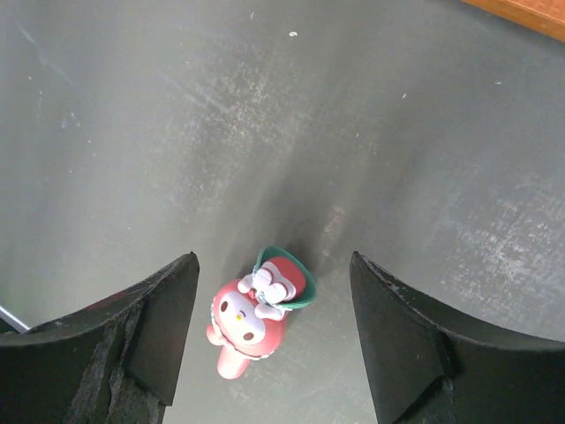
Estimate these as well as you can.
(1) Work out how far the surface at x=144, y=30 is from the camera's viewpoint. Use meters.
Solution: ~0.199 m
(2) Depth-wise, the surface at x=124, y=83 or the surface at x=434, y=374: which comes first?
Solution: the surface at x=434, y=374
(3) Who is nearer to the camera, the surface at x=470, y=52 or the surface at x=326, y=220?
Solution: the surface at x=470, y=52
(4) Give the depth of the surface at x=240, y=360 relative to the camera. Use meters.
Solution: ~0.188 m
